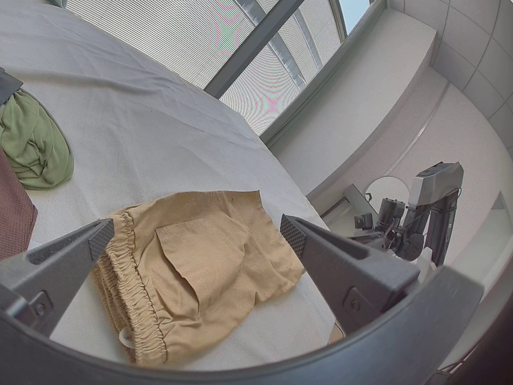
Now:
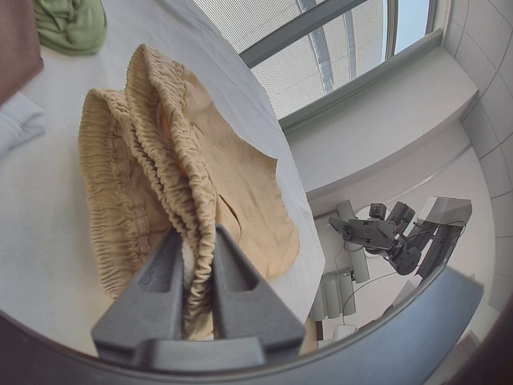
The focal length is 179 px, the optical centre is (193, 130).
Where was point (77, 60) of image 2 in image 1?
[59, 192]
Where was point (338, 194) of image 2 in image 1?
[341, 181]
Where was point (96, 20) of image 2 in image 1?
[62, 154]
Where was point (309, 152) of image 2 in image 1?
[301, 152]
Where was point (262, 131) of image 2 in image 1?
[241, 162]
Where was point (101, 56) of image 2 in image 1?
[75, 178]
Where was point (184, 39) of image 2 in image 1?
[143, 113]
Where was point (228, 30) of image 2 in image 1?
[188, 70]
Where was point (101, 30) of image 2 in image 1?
[68, 159]
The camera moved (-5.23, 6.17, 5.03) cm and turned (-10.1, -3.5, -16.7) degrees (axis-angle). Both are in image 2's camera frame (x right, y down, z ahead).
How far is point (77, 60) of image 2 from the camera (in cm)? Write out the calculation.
Same point in image 1: (59, 192)
Lens distortion: too large to triangulate
Estimated depth ≈ 15.2 cm
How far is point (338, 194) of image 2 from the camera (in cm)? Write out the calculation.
Same point in image 1: (341, 181)
Lens distortion: too large to triangulate
Estimated depth ≈ 192.0 cm
